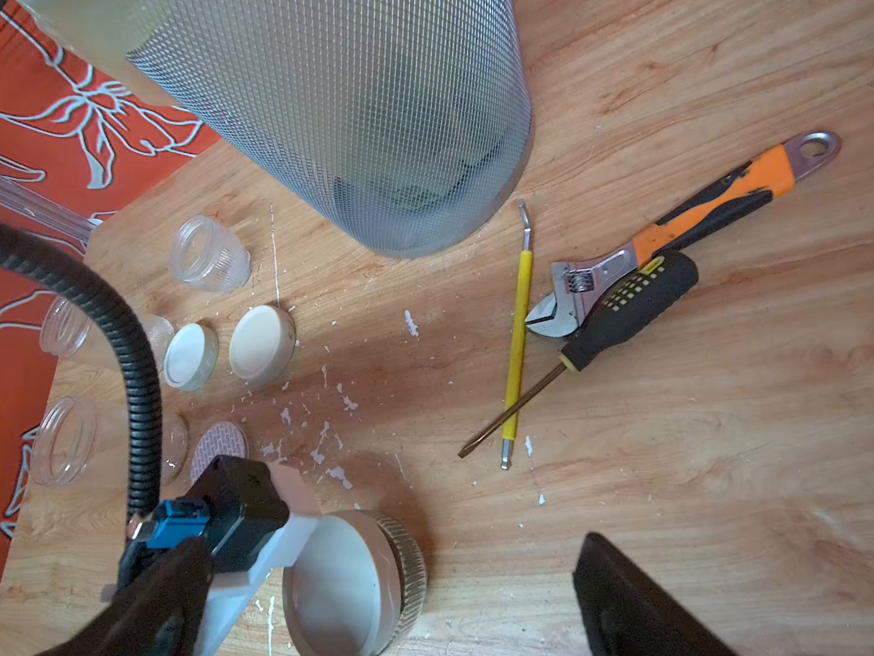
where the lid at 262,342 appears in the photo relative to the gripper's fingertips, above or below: Above.
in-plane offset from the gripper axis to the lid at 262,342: Left 148 mm, down 107 mm.
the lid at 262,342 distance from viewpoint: 424 mm.
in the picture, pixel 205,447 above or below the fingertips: Above.
